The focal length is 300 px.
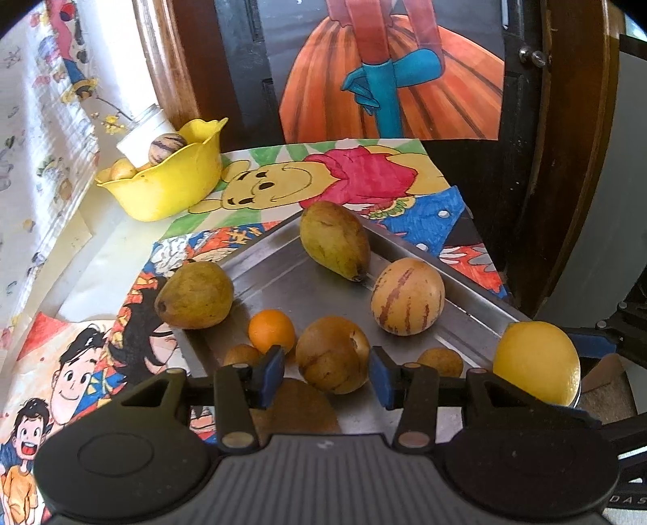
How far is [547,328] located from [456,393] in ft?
0.290

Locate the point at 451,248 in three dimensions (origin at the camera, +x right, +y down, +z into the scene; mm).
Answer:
(113, -29, 254)

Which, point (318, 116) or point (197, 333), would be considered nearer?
point (197, 333)

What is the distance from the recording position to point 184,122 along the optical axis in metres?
0.454

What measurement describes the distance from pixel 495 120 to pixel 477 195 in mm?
245

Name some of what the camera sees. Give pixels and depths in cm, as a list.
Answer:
- brown striped fruit (332,354): 14.4 cm
- yellow bowl (169,185): 33.4 cm
- striped pepino melon (407,297): 18.0 cm
- white jar (146,132): 30.1 cm
- steel tray (282,274): 27.2 cm
- big yellow lemon (535,367): 12.1 cm

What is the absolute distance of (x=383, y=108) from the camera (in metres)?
0.641

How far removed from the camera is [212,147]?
14.15 inches

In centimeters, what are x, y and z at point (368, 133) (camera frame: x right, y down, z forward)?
(10.8, -37.2, 69.3)

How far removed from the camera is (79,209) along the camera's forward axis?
1.072 feet

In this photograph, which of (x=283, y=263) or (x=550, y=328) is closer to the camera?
(x=550, y=328)

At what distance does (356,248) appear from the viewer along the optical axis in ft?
0.764

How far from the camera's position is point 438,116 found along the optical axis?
2.126 feet

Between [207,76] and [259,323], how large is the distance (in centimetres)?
53.8

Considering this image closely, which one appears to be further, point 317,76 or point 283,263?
point 317,76

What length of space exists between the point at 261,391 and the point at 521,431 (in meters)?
0.083

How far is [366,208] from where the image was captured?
31.0 centimetres

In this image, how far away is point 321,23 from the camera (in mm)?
488
